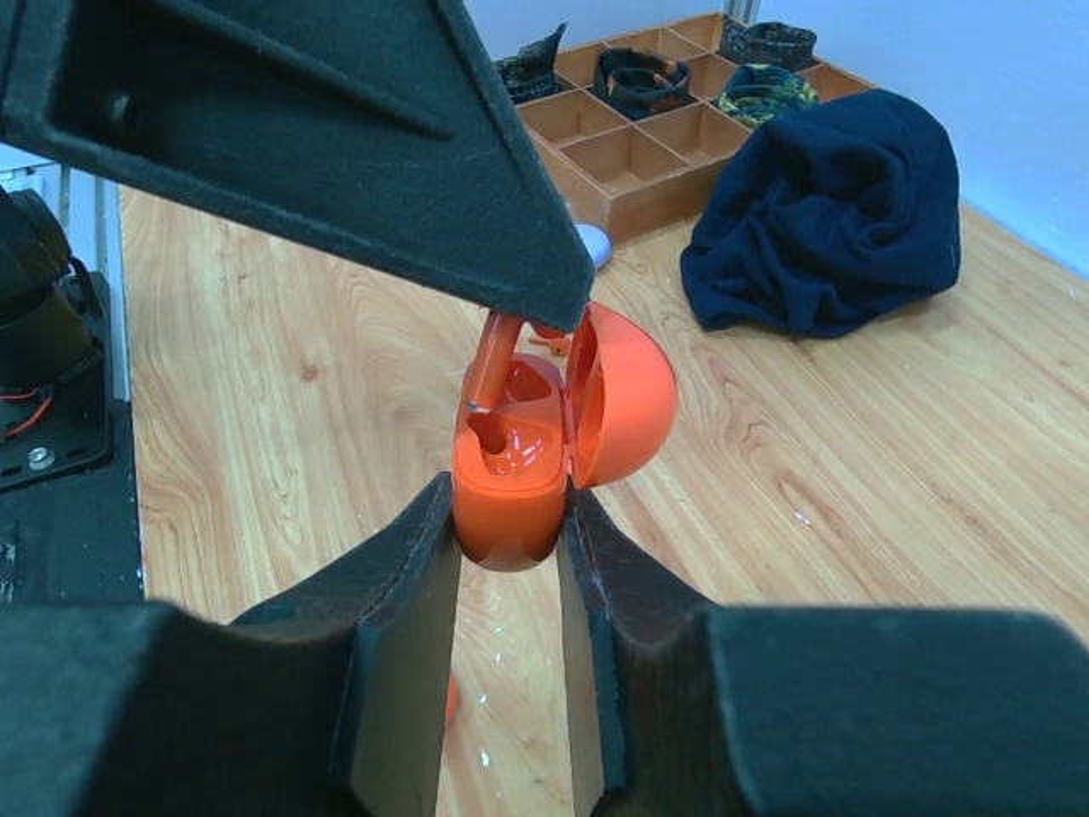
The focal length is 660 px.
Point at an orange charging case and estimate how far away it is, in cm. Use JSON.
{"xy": [587, 424], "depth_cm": 11.5}
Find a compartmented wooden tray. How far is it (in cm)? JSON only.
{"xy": [659, 152], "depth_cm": 58.1}
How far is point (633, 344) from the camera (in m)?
0.114
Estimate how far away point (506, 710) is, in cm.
31.3
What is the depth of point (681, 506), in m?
0.389
